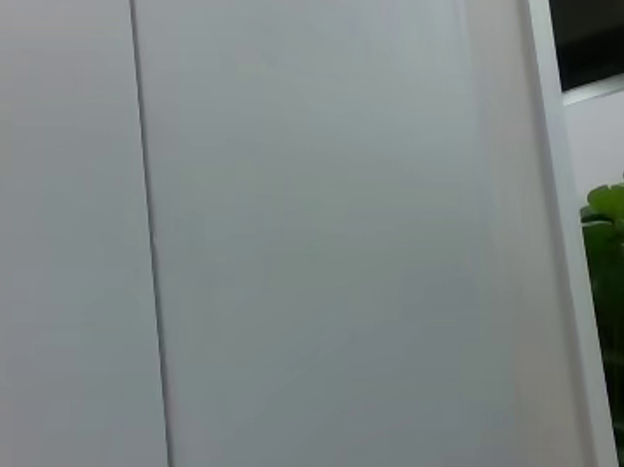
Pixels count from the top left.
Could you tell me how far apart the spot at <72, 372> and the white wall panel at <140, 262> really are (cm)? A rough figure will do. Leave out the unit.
8
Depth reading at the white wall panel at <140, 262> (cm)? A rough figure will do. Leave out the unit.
57
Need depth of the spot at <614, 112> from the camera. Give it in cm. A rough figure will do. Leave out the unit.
367
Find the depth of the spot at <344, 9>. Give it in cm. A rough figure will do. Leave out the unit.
79
